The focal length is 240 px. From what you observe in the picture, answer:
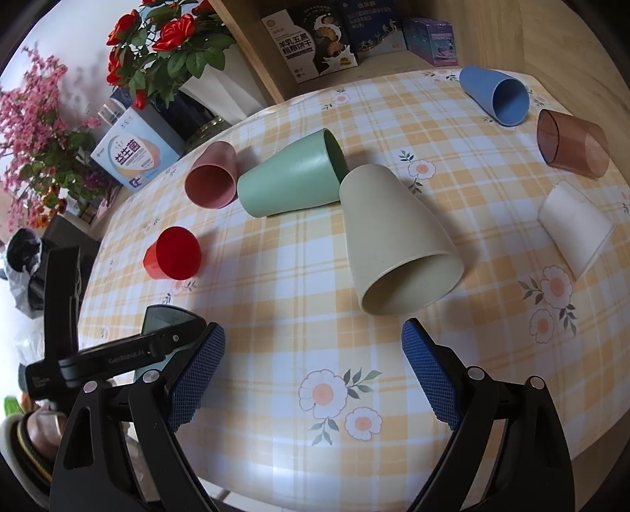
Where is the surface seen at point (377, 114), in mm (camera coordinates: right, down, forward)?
(95, -212, 296)

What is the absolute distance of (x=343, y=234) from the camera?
22.3cm

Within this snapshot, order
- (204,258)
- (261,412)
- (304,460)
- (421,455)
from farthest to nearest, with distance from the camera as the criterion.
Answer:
1. (204,258)
2. (261,412)
3. (304,460)
4. (421,455)

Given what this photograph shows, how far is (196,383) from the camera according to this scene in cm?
8.1

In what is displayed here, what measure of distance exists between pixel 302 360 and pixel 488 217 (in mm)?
202

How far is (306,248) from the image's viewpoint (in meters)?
0.231

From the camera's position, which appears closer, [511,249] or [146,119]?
[511,249]

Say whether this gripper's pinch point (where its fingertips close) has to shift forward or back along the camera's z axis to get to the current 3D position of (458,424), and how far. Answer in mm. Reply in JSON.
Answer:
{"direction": "back", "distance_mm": 77}

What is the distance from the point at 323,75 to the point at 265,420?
2.301 feet

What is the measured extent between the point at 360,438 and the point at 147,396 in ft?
0.477

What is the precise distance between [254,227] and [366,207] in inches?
6.07

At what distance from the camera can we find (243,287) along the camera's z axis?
0.784ft

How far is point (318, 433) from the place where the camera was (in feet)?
0.493

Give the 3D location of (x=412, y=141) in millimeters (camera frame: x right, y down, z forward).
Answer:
(120, -143, 247)

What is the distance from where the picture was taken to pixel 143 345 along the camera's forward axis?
0.425 feet

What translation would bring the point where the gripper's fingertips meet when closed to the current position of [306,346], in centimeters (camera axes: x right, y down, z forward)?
(-0.5, 3.1, 5.8)

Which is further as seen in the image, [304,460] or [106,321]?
[106,321]

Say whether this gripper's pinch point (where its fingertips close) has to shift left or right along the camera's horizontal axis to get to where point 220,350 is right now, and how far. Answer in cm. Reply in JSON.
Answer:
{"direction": "left", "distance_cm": 4.4}

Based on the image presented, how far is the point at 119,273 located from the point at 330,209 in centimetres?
44.4

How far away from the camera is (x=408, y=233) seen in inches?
4.96

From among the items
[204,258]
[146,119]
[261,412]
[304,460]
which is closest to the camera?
[304,460]

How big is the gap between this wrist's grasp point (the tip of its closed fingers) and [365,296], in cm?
3.9

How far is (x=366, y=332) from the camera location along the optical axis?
0.175 meters

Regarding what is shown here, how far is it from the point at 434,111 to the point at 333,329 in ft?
1.021

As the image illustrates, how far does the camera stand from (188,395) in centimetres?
7.4

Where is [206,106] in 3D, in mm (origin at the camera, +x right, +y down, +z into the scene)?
(-226, -337, 414)
